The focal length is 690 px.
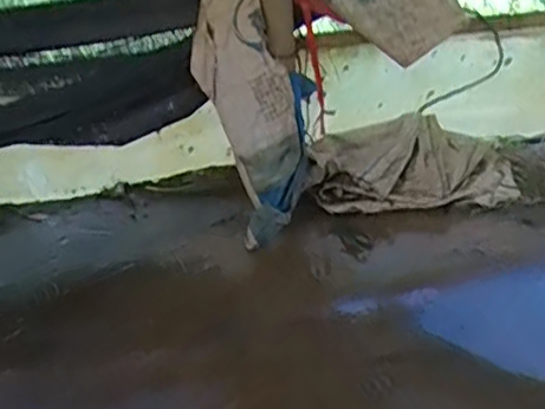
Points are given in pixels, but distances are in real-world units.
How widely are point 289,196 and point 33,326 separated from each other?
1.845ft

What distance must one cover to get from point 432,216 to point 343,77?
0.320 metres

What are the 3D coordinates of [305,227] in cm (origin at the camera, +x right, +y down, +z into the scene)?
(6.4, 4.4, 132.5)

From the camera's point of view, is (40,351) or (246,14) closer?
(246,14)

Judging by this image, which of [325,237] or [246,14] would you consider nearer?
[246,14]

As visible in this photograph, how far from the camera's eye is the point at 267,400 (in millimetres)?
1332

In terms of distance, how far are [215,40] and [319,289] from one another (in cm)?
48.8

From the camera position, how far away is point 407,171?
4.420 ft

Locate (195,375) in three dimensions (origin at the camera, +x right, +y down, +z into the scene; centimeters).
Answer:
(-15.2, 33.8, 136.1)

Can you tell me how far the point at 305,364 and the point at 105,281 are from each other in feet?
1.339

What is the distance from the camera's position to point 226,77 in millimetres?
1213

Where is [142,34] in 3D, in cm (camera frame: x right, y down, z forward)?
(-23.2, -30.2, 122.4)

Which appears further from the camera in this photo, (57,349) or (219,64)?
(57,349)

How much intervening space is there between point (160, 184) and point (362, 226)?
440mm

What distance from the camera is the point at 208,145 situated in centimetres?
142.0

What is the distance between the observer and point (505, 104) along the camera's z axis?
1.442 metres

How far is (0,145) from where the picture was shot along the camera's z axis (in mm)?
1315

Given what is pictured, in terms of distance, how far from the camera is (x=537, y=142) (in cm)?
151.3

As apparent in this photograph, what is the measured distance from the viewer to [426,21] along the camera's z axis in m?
1.146

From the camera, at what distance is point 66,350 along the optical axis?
138.1 centimetres

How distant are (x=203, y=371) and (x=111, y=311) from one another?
0.726 feet
